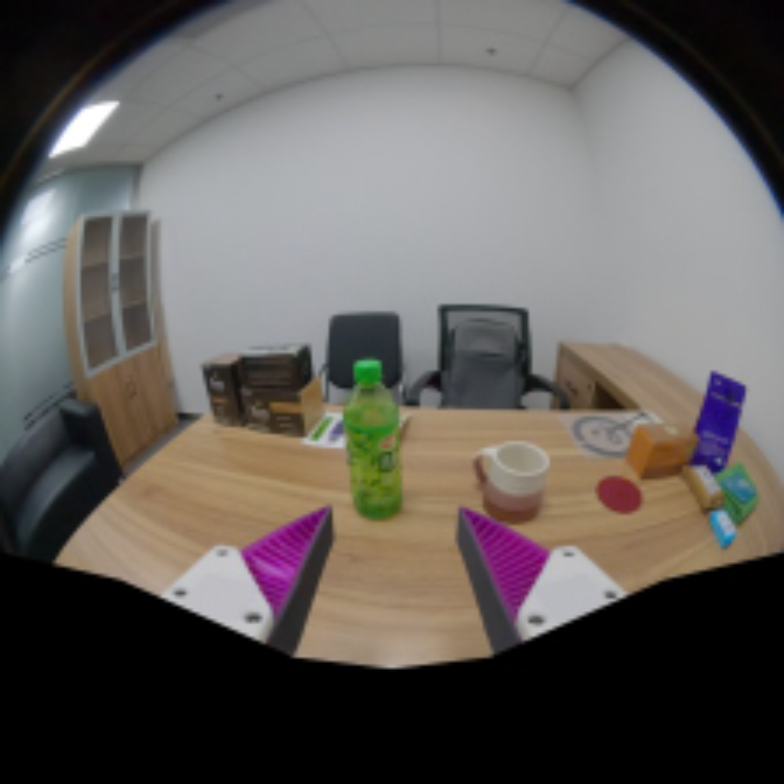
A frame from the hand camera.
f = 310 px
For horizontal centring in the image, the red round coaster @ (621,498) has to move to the left.
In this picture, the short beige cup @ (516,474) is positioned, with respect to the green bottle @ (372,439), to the right.
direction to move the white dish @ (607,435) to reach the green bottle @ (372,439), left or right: left
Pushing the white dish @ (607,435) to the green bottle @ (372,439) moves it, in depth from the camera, closer
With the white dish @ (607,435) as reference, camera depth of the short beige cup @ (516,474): closer.
